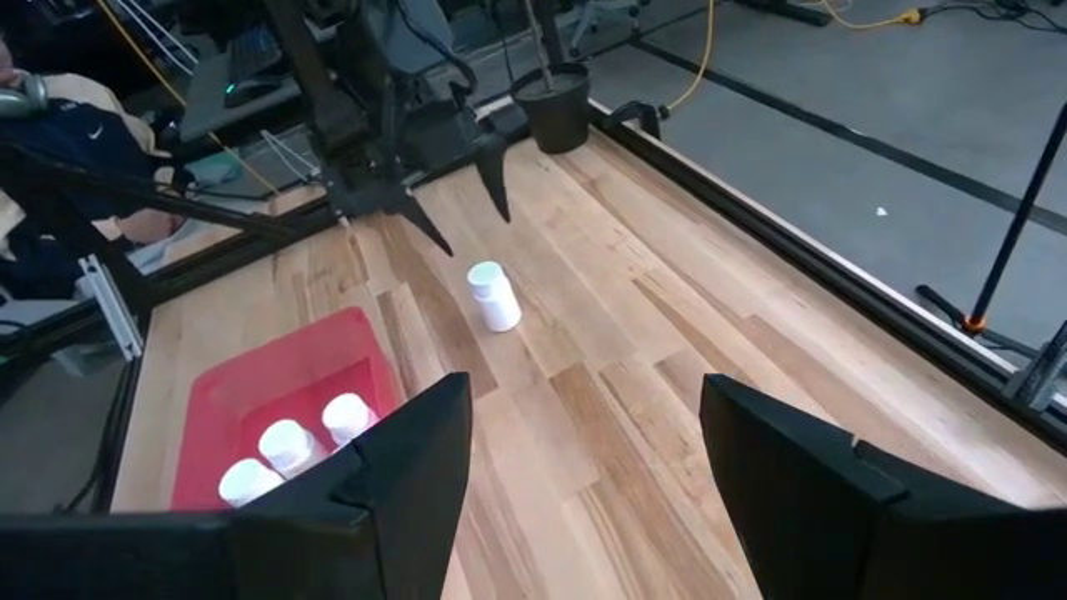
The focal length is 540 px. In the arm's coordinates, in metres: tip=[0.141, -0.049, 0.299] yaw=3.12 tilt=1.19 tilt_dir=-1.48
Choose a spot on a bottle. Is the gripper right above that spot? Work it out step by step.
Bottle: pixel (492, 295)
Spot straight below the gripper: below the picture
Gap right in the picture ≈ -0.137 m
Gap up in the picture ≈ 0.335 m
Picture right, in the arm's axes = (cos(yaw), sin(yaw)) = (cos(3.12), sin(3.12)) = (-1.000, 0.022)
Picture up, in the arm's axes = (-sin(yaw), cos(yaw)) = (-0.022, -1.000)
Move = gap right * picture right + gap up * picture up = -0.137 * (-1.000, 0.022) + 0.335 * (-0.022, -1.000) = (0.130, -0.338) m
Target = tip + move = (0.141, -0.049) + (0.130, -0.338) = (0.271, -0.387) m
Length of the move = sqrt(0.130^2 + (-0.338)^2) = 0.362 m
Lined up (within 0.02 m)? 0.362 >= 0.02, so no
